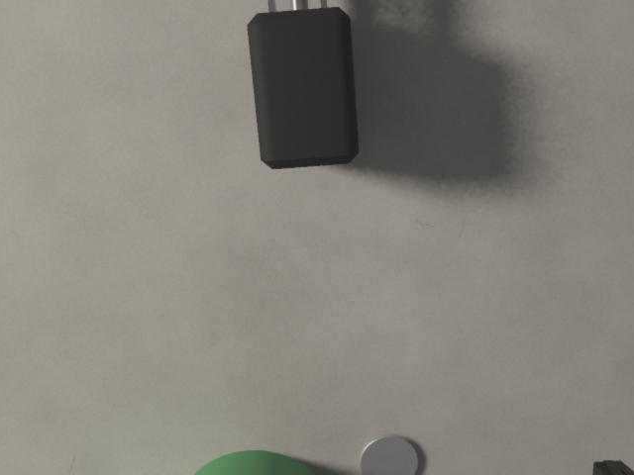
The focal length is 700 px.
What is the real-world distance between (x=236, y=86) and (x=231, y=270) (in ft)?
0.179

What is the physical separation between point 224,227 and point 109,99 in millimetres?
49

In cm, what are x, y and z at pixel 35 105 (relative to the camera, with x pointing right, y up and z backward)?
(-8.0, 3.8, -19.9)

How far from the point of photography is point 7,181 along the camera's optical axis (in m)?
0.204

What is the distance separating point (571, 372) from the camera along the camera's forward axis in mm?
218

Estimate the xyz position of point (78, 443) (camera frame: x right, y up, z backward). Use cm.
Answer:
(-7.7, -6.6, -22.5)

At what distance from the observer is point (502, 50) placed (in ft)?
0.637

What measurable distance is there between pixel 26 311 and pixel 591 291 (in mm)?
173

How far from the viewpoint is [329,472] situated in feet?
0.746

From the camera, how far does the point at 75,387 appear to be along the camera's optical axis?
0.220m

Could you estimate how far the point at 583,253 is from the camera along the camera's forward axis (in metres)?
0.209

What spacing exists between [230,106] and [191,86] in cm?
1.2

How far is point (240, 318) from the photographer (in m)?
0.214

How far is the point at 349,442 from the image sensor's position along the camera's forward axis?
0.737 ft
